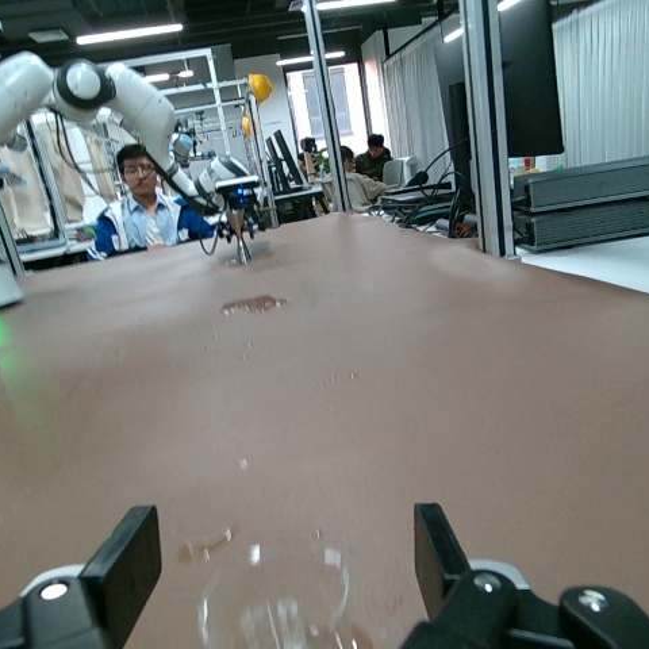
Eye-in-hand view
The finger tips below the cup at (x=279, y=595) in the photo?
no
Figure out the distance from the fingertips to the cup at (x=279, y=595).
4.3 in
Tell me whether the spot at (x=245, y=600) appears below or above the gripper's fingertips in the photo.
below
